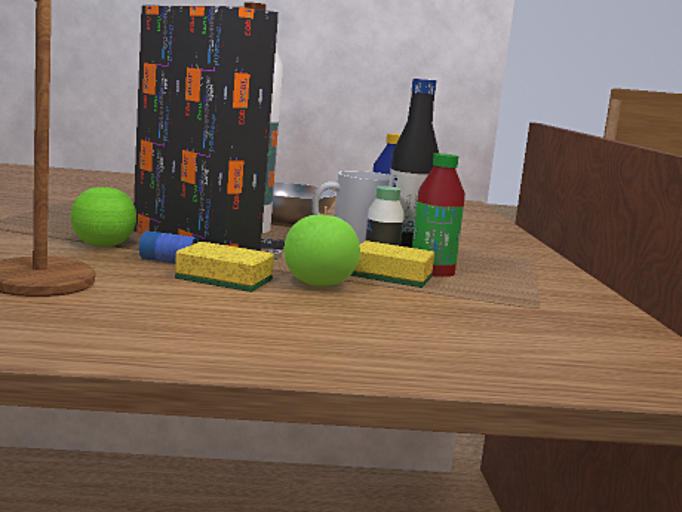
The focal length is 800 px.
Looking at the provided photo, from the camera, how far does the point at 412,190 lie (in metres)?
1.009

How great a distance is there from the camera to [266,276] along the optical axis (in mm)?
868

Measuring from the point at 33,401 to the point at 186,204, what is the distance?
416 millimetres

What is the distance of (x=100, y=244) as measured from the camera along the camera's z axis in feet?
3.092

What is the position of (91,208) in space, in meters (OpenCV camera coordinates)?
(-0.291, -0.055, 0.923)

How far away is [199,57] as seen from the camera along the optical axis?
917 mm

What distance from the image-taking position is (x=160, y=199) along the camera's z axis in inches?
39.53

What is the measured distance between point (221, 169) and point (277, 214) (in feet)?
0.940

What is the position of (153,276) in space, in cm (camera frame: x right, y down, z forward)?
(-20.2, 2.2, 85.8)

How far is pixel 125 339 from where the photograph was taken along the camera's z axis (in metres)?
0.666

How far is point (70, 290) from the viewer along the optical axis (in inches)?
30.19

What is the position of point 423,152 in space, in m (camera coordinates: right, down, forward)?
(0.103, -0.130, 1.001)

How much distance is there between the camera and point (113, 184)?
1.412 metres

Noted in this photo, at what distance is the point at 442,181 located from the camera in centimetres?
95.4

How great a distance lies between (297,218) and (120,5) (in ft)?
2.023
